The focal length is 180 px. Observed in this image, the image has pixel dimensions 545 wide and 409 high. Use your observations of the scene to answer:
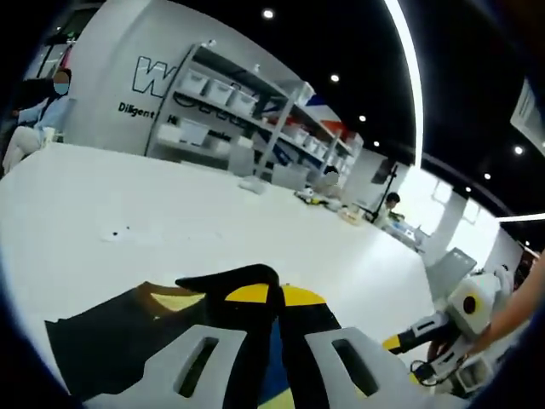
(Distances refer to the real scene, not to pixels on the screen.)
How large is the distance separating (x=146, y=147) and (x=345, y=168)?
14.523ft

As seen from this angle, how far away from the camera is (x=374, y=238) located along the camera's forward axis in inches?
40.88

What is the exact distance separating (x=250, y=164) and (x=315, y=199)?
4.430 feet

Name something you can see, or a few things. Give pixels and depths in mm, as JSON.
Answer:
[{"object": "white table", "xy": [170, 213], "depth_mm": 366}]

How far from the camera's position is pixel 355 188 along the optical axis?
4.900 meters

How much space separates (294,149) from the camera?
3686 mm

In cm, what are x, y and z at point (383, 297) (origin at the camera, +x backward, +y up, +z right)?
(-38.1, -25.6, 29.4)

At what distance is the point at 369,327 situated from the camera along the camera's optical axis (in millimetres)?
256

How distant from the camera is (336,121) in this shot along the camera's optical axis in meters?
4.306

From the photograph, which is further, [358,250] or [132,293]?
[358,250]

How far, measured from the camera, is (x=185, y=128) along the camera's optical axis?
1.774m

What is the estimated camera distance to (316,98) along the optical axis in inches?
138.00

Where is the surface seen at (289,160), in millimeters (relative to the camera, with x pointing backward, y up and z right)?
(-3727, 911, 275)

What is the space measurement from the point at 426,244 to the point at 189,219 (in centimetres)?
567.0

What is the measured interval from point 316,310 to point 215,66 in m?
2.553

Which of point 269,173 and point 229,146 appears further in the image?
point 269,173

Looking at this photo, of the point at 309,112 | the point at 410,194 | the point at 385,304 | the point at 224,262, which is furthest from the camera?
the point at 410,194

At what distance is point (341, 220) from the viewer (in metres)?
1.106
